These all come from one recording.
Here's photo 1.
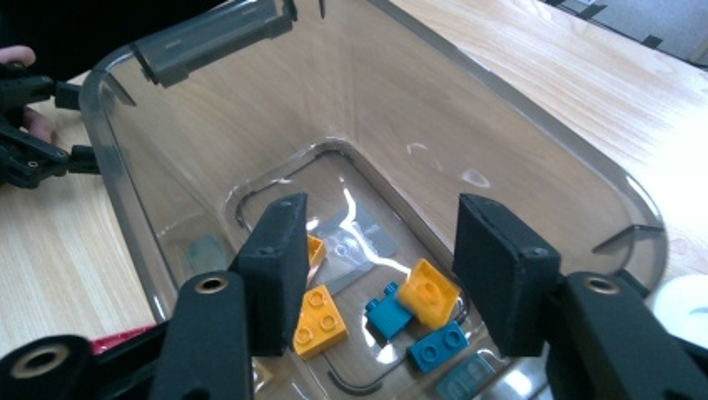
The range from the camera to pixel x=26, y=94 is 11.9 inches.
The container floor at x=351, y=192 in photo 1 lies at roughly 11.3 inches from the camera.
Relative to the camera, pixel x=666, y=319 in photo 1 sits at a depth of 8.4 inches.
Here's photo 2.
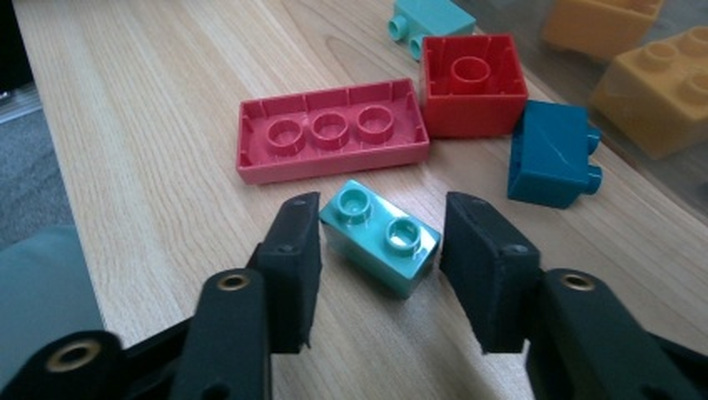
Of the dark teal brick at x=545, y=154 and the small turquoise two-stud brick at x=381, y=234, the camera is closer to the small turquoise two-stud brick.
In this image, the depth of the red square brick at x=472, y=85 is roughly 4.8 inches.
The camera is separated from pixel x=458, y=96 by 4.5 inches.
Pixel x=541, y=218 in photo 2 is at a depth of 4.6 inches.
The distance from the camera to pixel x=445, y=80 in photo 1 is 7.2 inches.
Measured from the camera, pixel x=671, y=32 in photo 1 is 50.7 inches away.
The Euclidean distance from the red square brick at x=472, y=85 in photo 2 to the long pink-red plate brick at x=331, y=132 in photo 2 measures 2.0 inches.
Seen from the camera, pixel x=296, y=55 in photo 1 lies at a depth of 9.9 inches.
